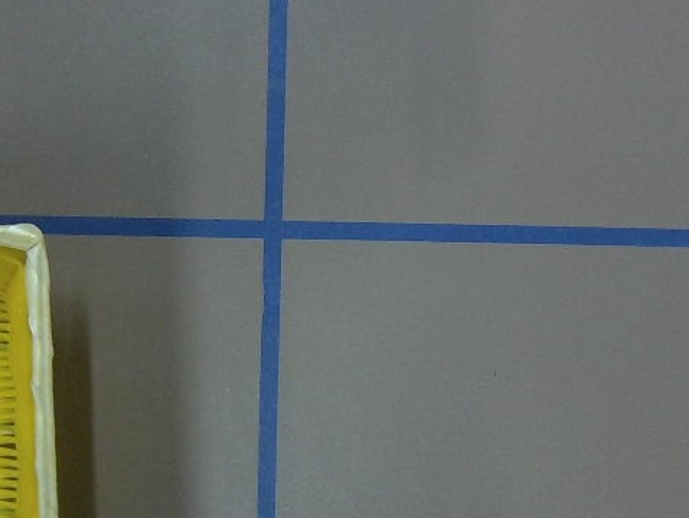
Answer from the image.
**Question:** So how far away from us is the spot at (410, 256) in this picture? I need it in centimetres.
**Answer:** 37.9cm

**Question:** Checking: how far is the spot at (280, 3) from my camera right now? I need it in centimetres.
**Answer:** 36.4cm

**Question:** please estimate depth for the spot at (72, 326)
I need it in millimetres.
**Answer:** 359mm

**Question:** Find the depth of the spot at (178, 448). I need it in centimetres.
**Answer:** 36.9cm

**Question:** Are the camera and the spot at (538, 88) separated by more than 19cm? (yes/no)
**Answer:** yes

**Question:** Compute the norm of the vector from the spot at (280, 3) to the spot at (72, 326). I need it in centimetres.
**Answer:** 21.2cm

